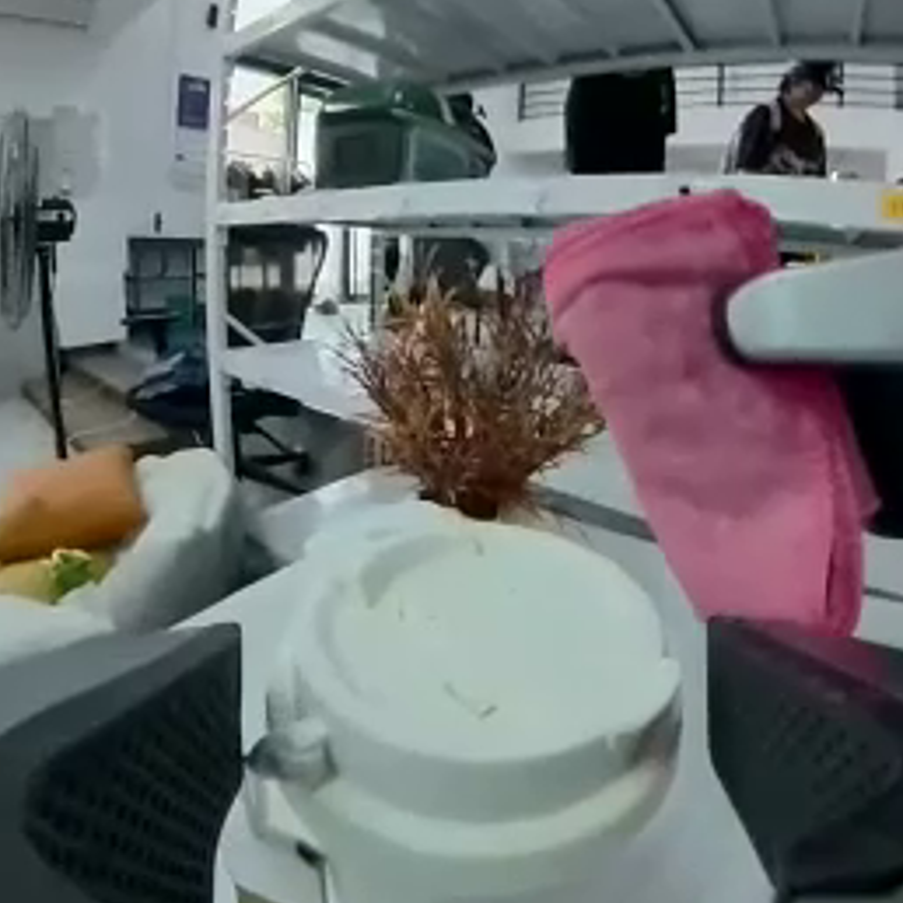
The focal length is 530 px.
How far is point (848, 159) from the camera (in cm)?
516.3
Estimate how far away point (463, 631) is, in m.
0.08
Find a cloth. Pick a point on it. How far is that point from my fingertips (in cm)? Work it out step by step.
Where the fingertips would meet: pixel (515, 622), depth: about 11.0 cm
Cloth: pixel (743, 463), depth: about 13.2 cm
Ahead = object depth - fingertip depth = 13.2 - 11.0 = 2.2 cm
Right of the fingertips: about 6.3 cm
Down from the fingertips: about -3.1 cm
Distance = sqrt(ahead^2 + right^2 + down^2) = sqrt(2.2^2 + 6.3^2 + (-3.1)^2) = 7.4 cm
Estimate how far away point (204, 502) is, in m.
1.07
